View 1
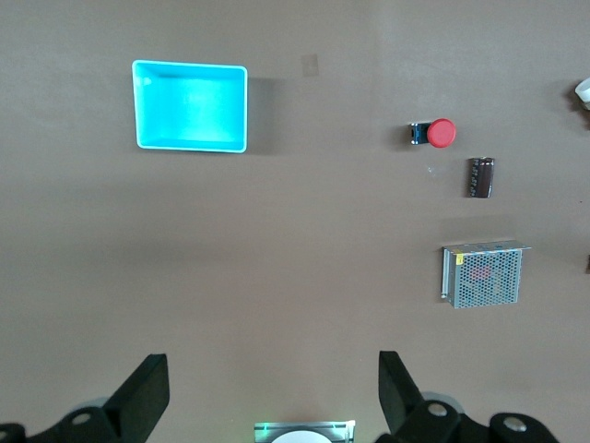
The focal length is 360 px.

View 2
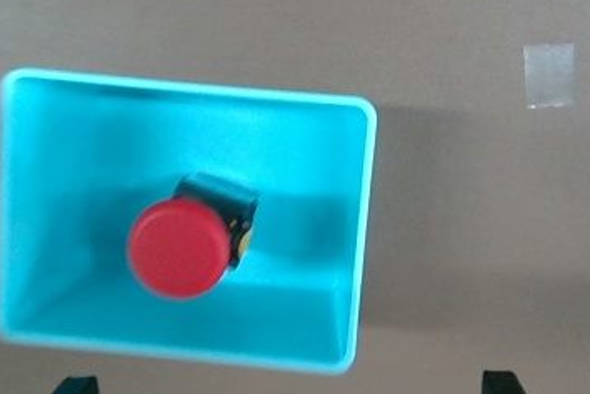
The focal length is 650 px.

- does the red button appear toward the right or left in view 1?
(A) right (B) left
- (A)
